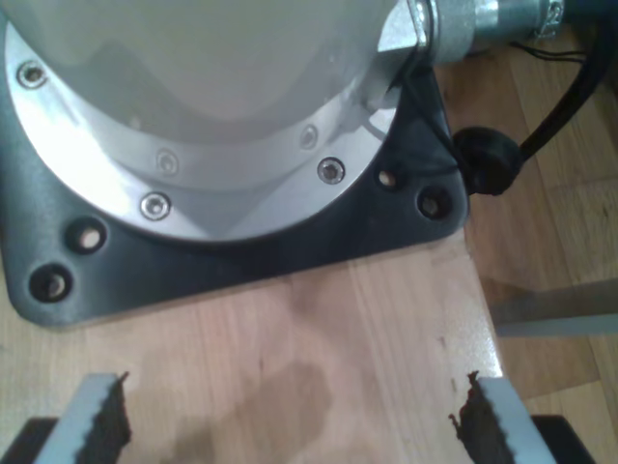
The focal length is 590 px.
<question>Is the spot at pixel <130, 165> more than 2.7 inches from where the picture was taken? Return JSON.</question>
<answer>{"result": true}</answer>
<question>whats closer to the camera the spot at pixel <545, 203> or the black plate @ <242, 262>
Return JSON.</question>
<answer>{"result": "black plate @ <242, 262>"}</answer>
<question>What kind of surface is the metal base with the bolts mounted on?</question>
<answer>It is mounted on a light wooden surface.</answer>
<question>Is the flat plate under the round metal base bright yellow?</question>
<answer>No, it's black.</answer>
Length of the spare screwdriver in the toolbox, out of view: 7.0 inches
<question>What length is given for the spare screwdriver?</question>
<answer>7.0 inches</answer>
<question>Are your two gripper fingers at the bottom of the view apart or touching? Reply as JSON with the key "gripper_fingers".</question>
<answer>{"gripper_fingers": "apart"}</answer>
